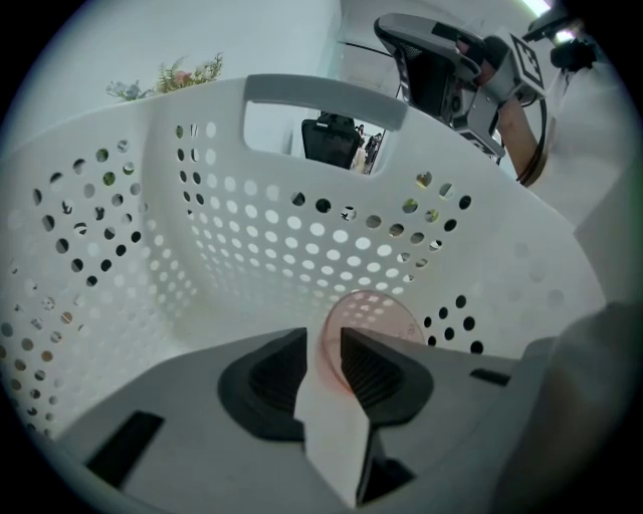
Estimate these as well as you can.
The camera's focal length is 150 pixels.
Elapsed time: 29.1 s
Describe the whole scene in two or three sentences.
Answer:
A wrist or gripper camera looks into a white plastic laundry basket with rounded holes in its sides. Two black ribbed gripper fingers point at a translucent pinkish round object inside it. Beyond the rim are some flowers, a pale wall and another piece of dark equipment near a person's arm.
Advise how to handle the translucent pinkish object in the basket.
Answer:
Close the fingers on it gently and lift it slowly so it isn't squeezed out of shape or dropped.
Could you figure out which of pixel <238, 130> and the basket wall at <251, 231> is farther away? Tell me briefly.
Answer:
The basket wall at <251, 231> is farther.
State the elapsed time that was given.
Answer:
The elapsed time is 29.1 s.
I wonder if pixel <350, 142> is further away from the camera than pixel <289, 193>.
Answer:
Yes
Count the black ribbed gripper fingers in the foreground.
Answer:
Two fingers
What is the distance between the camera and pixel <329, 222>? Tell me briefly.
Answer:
It's 9.3 centimetres away.
